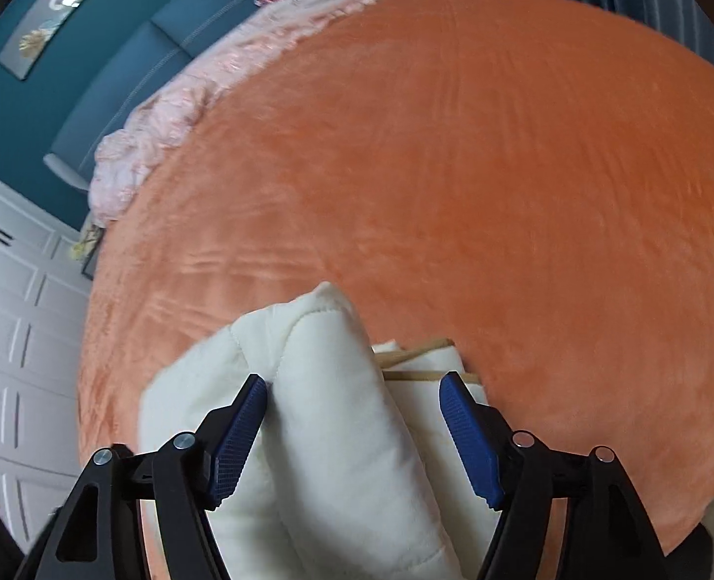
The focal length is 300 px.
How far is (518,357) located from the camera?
17.4 cm

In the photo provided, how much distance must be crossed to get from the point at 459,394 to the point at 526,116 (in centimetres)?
30.8

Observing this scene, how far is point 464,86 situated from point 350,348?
37.8 cm

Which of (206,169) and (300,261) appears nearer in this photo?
(300,261)

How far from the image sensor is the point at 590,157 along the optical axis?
19.9 cm

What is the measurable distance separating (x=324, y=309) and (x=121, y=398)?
0.551 metres

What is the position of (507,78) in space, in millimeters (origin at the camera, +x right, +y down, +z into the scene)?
(195, -277, 291)

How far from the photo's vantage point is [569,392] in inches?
5.82

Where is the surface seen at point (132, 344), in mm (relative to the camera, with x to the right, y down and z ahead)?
(-425, 99, 461)

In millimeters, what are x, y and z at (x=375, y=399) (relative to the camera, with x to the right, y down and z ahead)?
(7, 41, 111)

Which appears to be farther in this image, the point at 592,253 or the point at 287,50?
the point at 287,50

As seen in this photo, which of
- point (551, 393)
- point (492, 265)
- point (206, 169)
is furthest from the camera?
point (206, 169)

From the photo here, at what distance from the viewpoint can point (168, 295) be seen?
0.443 meters

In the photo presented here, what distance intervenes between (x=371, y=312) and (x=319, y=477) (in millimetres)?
158

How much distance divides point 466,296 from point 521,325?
0.151 feet

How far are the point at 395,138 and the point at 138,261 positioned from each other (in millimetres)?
648

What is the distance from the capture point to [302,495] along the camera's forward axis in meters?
0.099

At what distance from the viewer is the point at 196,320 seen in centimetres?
36.9

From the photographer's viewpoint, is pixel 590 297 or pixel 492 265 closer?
pixel 590 297

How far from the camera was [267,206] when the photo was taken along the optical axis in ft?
1.277

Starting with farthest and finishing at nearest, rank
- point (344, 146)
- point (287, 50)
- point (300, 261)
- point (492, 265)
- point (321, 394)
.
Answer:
1. point (287, 50)
2. point (344, 146)
3. point (300, 261)
4. point (492, 265)
5. point (321, 394)

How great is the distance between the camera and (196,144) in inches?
30.37

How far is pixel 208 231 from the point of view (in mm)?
452
